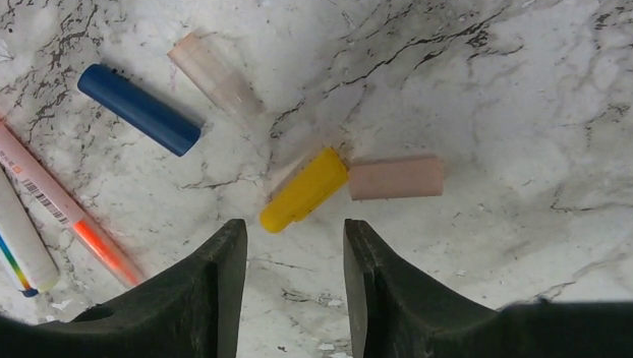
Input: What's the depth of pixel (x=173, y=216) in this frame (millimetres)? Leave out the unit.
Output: 188
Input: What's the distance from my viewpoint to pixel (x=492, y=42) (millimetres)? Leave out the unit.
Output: 121
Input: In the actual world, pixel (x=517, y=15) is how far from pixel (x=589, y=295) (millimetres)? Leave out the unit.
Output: 118
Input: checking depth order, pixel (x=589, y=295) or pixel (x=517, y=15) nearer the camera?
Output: pixel (x=517, y=15)
